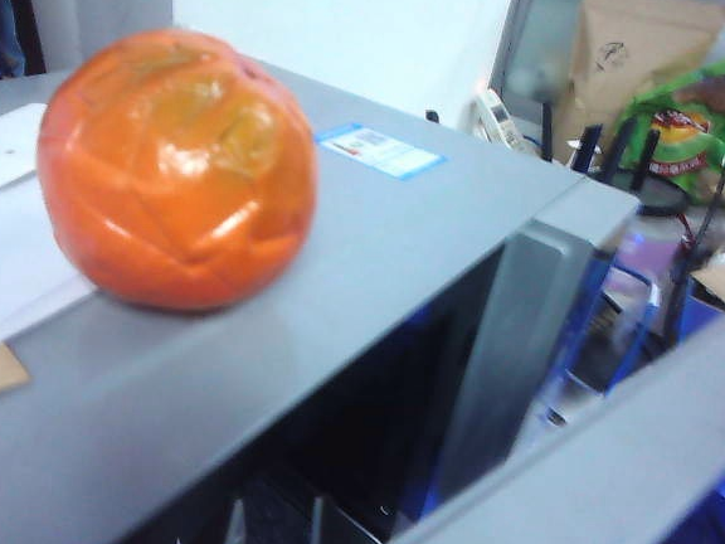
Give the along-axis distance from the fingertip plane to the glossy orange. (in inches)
About 2.6 in
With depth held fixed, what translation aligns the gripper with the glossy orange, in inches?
Left by 1.1 in and up by 1.6 in
